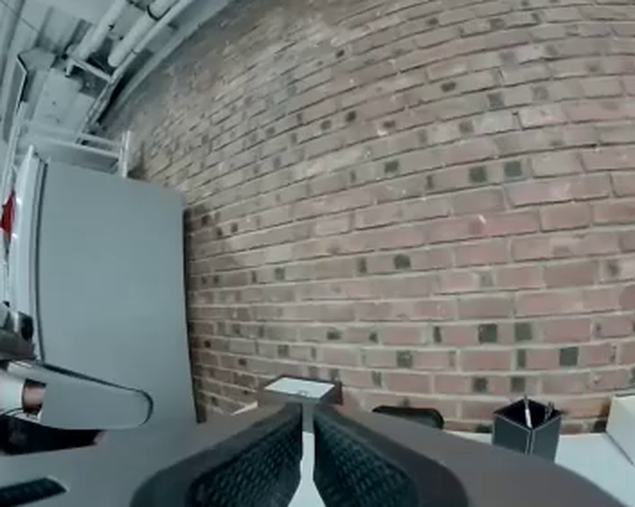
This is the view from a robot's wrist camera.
**does the spot at pixel x=173, y=142 exceed 90 cm in distance from the camera
(a) No
(b) Yes**
b

**Depth to the spot at pixel x=261, y=182, please.
(a) 85.9 cm
(b) 20.4 cm
(c) 53.3 cm
(d) 33.0 cm**
a

**If I'm looking through this camera, how far away is the spot at pixel x=326, y=304?
(a) 308.8 cm
(b) 72.1 cm
(c) 149.2 cm
(d) 34.8 cm**
b

**Out of the spot at pixel x=254, y=83 and the spot at pixel x=376, y=400, which one is the farther away?
(a) the spot at pixel x=376, y=400
(b) the spot at pixel x=254, y=83**
b

**I want to know how far the spot at pixel x=292, y=171 is from the camera.
(a) 80.1 cm
(b) 43.6 cm**
a

**Report the depth value at the spot at pixel x=267, y=24.
(a) 91.3 cm
(b) 58.0 cm**
a

